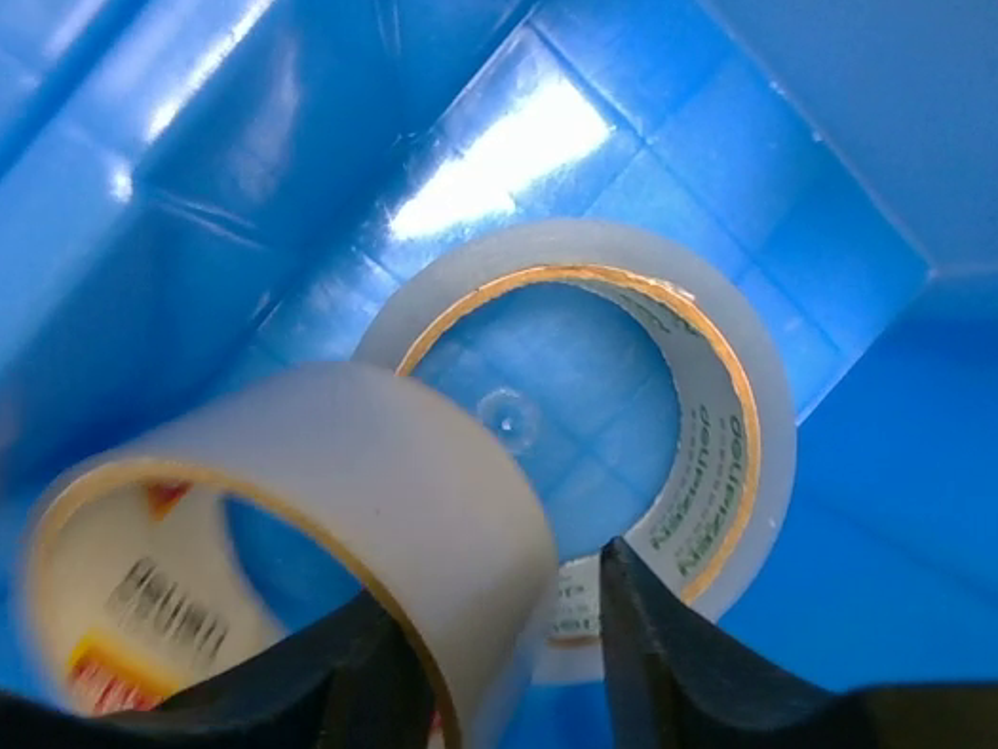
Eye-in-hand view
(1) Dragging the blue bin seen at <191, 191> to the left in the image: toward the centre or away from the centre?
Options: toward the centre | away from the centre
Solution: away from the centre
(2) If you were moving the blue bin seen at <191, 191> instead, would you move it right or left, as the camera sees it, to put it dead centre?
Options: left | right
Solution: right
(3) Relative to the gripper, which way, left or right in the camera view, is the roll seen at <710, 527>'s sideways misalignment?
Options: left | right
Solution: right
